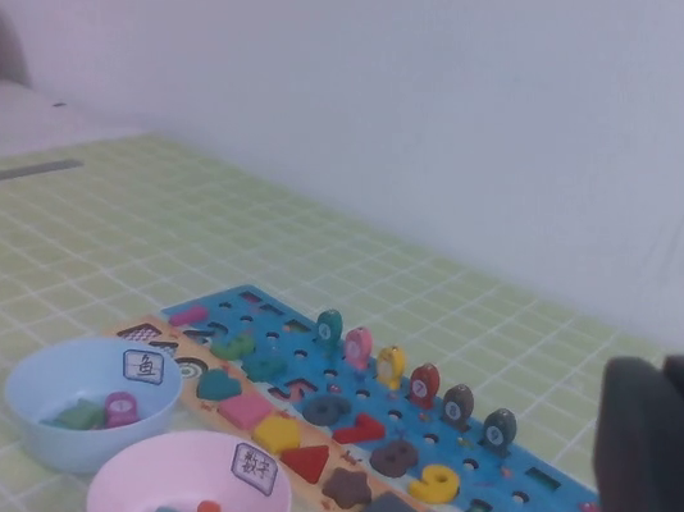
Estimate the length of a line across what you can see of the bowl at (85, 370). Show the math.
True span ≈ 11.7 cm
Edges: (22, 435), (167, 356)
Apparent span = √((167 - 22)² + (435 - 356)²) = 165 px
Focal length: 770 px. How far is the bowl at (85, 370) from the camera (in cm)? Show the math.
Distance from the camera = focal length · true span / apparent span = 770 · 11.7 / 165 = 54.6 cm
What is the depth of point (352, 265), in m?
0.894
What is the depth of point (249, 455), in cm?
51.0
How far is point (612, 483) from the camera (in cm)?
11.1
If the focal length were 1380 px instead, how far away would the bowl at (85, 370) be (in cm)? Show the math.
Distance from the camera = focal length · true span / apparent span = 1380 · 11.7 / 165 = 97.9 cm
